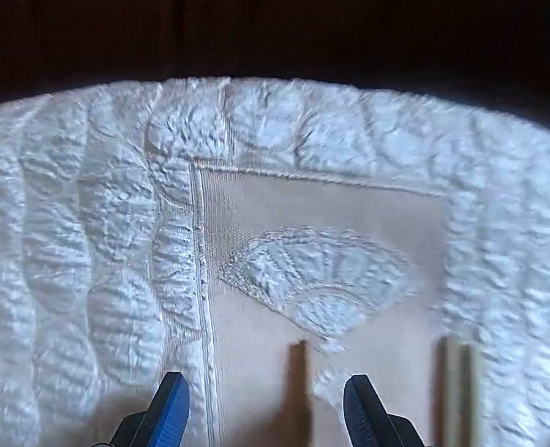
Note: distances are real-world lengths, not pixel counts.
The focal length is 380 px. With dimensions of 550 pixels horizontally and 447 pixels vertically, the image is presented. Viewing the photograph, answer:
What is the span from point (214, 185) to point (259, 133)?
0.026 m

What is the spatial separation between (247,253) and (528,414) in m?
0.150

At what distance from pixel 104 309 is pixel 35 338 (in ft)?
0.111

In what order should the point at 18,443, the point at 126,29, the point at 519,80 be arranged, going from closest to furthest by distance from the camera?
the point at 18,443, the point at 126,29, the point at 519,80

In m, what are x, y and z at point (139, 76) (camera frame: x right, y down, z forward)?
(-0.269, -0.311, 0.702)

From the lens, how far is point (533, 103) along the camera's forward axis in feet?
2.591

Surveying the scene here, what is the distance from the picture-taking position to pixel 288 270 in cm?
14.3

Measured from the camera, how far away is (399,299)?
0.484 feet

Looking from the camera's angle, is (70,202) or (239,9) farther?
(239,9)

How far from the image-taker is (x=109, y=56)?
646mm

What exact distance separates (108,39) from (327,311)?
69.9 centimetres

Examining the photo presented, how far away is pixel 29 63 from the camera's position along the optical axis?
0.601m

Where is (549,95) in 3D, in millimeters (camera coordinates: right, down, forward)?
(706, -374, 762)

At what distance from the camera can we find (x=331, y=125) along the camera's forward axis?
5.78 inches

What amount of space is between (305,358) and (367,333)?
0.090 ft

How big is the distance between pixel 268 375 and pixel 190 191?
0.074 metres

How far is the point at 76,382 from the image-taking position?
120mm

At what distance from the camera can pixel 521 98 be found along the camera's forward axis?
2.568ft

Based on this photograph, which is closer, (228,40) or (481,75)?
(228,40)

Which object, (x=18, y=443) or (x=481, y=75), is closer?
(x=18, y=443)

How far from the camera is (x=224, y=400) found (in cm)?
12.4

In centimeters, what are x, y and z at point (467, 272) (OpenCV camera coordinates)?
(8.5, 1.9, 15.1)

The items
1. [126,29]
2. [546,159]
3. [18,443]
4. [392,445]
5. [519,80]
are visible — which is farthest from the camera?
[519,80]
